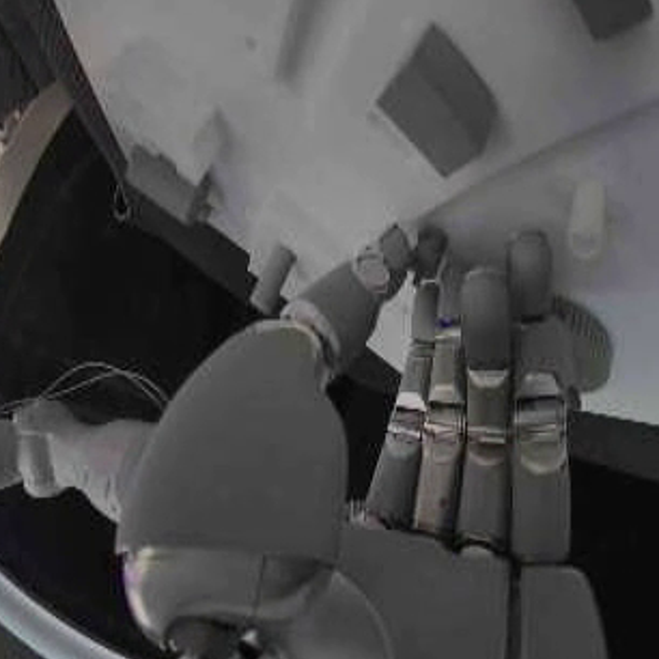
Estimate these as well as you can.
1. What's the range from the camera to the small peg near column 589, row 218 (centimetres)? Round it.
5 cm.
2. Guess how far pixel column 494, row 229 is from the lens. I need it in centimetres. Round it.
9 cm.
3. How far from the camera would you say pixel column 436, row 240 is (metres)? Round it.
0.11 m.
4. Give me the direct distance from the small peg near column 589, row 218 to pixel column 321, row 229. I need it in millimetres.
132 mm.
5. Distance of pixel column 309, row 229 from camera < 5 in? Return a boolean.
False
